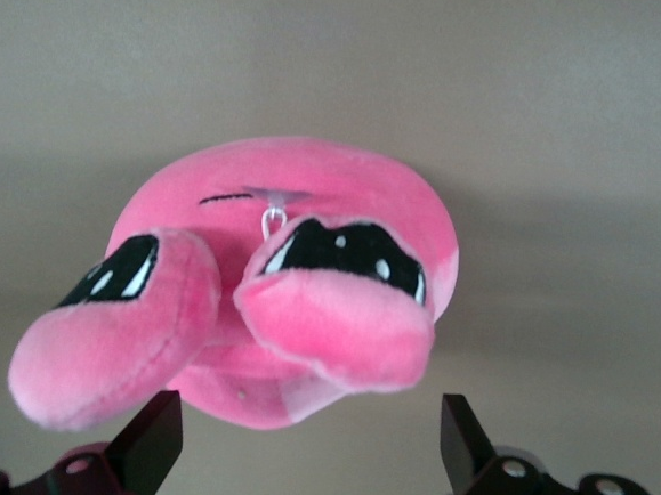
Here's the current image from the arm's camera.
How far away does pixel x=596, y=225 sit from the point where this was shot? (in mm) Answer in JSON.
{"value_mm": 292}
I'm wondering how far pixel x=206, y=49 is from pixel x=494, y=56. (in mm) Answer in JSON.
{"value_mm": 181}
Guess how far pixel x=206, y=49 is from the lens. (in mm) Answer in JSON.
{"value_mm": 277}
